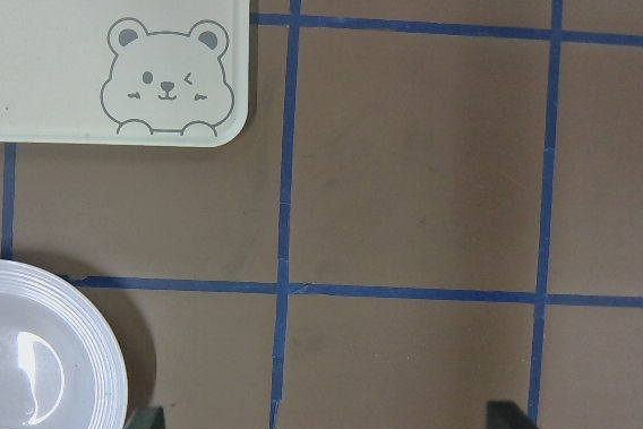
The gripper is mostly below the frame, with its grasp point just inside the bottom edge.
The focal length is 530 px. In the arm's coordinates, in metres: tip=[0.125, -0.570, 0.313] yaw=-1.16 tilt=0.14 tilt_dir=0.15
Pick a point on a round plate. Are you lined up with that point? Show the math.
Round plate: pixel (23, 379)
Going straight down, the gripper lands at: (285, 298)
Error right in the picture ≈ -0.235 m
Error up in the picture ≈ -0.067 m
Picture right, in the arm's axes = (cos(yaw), sin(yaw)) = (cos(-1.16), sin(-1.16)) = (0.399, -0.917)
Picture up, in the arm's axes = (-sin(yaw), cos(yaw)) = (0.917, 0.399)
Move = error right · picture right + error up · picture up = -0.235 · (0.399, -0.917) + (-0.067) · (0.917, 0.399) = (-0.155, 0.189) m
Target = tip + move = (0.125, -0.570) + (-0.155, 0.189) = (-0.030, -0.381) m
Length of the move = √((-0.155)² + 0.189²) = 0.244 m
Lined up (within 0.02 m)? 0.244 ≥ 0.02, so no
